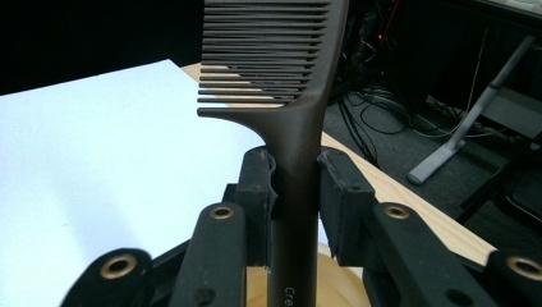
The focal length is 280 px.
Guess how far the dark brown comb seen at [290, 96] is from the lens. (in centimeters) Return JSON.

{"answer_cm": 8.7}

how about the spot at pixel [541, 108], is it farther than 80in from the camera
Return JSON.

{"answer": false}

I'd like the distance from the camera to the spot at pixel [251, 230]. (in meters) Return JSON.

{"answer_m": 0.074}

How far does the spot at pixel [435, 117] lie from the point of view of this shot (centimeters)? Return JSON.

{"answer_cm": 166.1}

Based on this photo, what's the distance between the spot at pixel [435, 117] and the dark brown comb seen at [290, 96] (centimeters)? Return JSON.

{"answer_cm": 187.0}

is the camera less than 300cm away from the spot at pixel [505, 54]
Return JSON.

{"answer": true}

